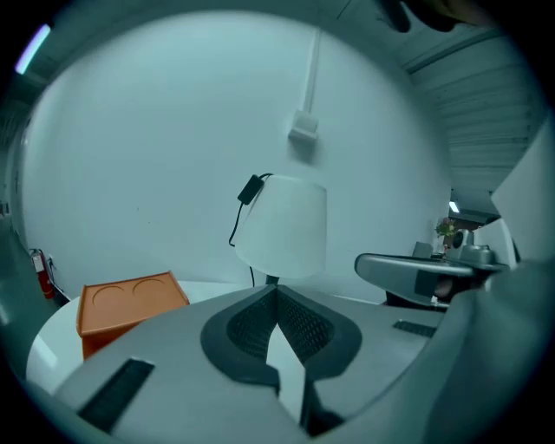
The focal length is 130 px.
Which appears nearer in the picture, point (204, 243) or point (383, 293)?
point (204, 243)

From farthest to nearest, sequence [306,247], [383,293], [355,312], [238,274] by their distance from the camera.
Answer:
1. [383,293]
2. [238,274]
3. [306,247]
4. [355,312]

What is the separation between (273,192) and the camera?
233mm

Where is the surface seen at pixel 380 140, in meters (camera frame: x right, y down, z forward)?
(0.485, -0.384, 0.466)

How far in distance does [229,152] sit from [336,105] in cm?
46.4

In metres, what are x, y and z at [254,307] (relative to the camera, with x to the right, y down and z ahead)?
(-0.015, 0.056, 0.075)

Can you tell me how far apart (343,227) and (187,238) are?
22.89 inches

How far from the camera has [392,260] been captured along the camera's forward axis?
85 mm

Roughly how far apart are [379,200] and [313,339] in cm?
66.6

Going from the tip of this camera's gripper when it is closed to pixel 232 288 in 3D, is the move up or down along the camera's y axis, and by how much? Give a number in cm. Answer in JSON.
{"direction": "down", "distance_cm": 18.3}

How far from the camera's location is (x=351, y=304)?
6.5 centimetres

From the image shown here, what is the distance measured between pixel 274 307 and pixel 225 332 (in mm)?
62

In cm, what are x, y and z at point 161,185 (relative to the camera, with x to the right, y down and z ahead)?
(-37.9, -11.8, 33.9)

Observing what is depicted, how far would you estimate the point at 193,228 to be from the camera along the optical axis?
1.273 ft

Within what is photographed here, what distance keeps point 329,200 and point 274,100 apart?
1.347ft

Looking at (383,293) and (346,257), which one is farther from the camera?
(383,293)

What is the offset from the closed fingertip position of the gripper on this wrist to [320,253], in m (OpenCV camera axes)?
(0.073, 0.009, 0.128)

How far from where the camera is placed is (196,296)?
13.13 inches

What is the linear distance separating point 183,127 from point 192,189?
0.707 feet

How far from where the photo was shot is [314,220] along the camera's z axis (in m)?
0.230

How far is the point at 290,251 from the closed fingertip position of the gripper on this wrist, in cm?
10.8

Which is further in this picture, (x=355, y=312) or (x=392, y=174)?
(x=392, y=174)

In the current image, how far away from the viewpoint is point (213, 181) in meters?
0.375

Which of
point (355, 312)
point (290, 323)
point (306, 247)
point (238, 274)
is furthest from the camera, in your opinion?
point (238, 274)

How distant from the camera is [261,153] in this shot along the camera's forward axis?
15.28 inches

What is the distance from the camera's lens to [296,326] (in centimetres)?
7.5

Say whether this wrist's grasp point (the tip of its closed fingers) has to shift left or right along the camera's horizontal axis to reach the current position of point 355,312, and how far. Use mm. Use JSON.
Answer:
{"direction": "right", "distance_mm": 35}
